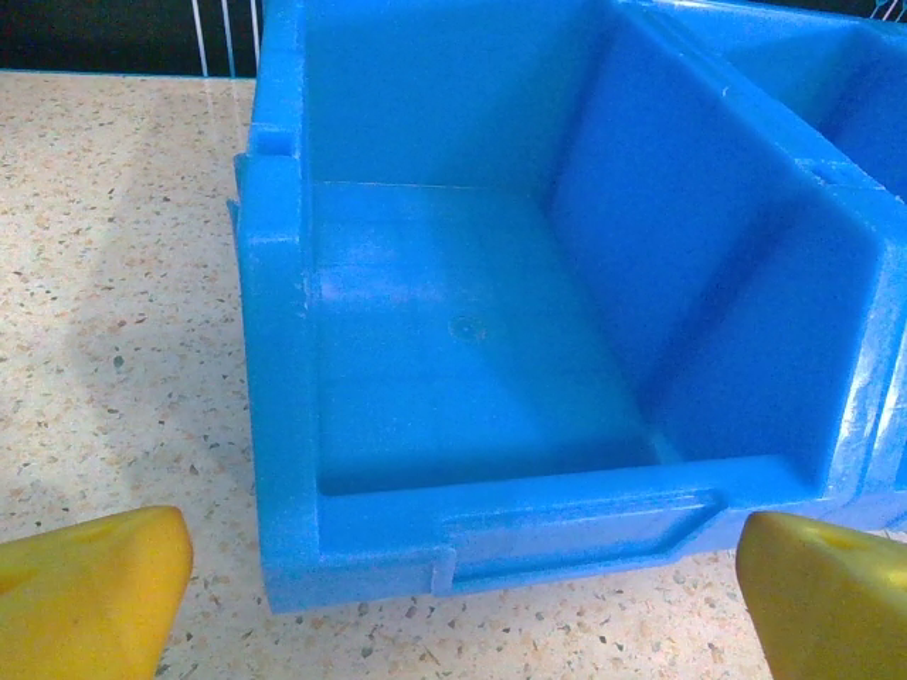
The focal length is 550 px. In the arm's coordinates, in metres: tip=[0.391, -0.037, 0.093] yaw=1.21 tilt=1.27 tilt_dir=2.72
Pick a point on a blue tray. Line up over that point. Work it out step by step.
Blue tray: at (571, 248)
Where the gripper would land: (409, 674)
Gap right in the picture ≈ 0.068 m
Gap up in the picture ≈ 0.191 m
Picture right, in the arm's axes = (cos(yaw), sin(yaw)) = (cos(1.21), sin(1.21)) = (0.353, 0.936)
Picture up, in the arm's axes = (-sin(yaw), cos(yaw)) = (-0.936, 0.353)
Move = gap right × picture right + gap up × picture up = 0.068 × (0.353, 0.936) + 0.191 × (-0.936, 0.353) = (-0.155, 0.131) m
Target = tip + move = (0.391, -0.037) + (-0.155, 0.131) = (0.236, 0.094) m
Distance to move = √((-0.155)² + 0.131²) = 0.203 m
Already lined up (within 0.02 m)? 0.203 ≥ 0.02, so no
